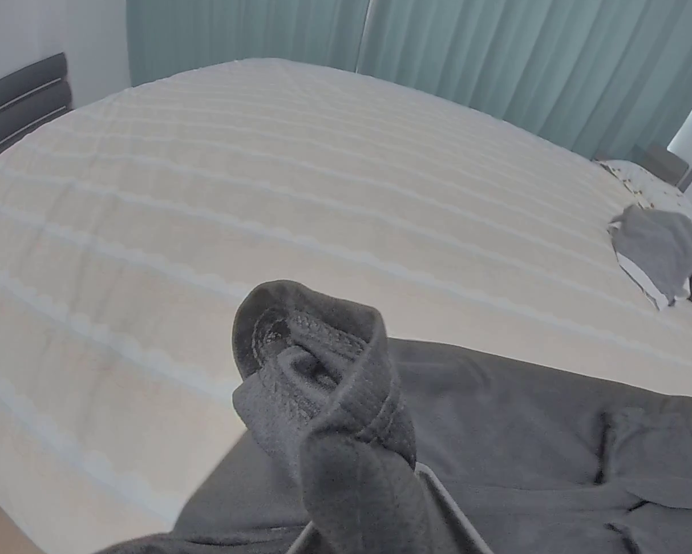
Question: I need to know if the surface at (x=161, y=396) is closer than 30 cm to the camera.
Answer: yes

Question: I need to know if the surface at (x=257, y=527) is closer than 16 cm to the camera.
Answer: yes

Question: I need to know if the surface at (x=446, y=45) is closer than 200 cm to the camera.
Answer: yes

Question: I need to know if the surface at (x=465, y=132) is closer than 29 cm to the camera.
Answer: no

Question: I need to know if the surface at (x=517, y=268) is closer than 60 cm to the camera.
Answer: yes

Question: I need to know if the surface at (x=385, y=241) is closer than 10 cm to the camera.
Answer: no

Question: what is distance between the surface at (x=385, y=241) and the surface at (x=465, y=132)
Use centimeters. No need to be exact. Number only.
Answer: 60

Question: what depth is the surface at (x=549, y=112) at
Use centimeters. No need to be exact. Number only.
Answer: 121

